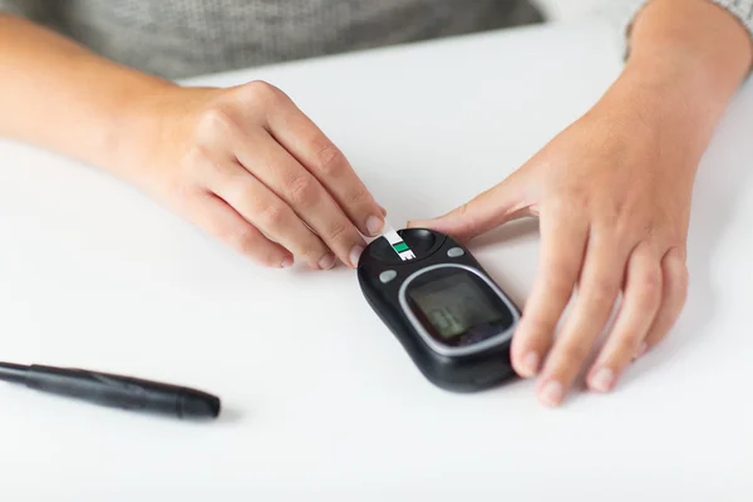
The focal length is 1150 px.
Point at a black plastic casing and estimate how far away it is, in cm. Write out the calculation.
Position in the image: (405, 330)
Edge pixels: (379, 239), (483, 389)
Size in pixels = sqrt((483 - 379)^2 + (389 - 239)^2) = 183 px
True size: about 8.3 cm
Depth = focal length * true size / size in pixels = 1150 * 8.3 / 183 = 52.2 cm
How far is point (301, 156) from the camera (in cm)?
58.9
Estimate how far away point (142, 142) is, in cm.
63.5
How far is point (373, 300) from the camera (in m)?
0.55
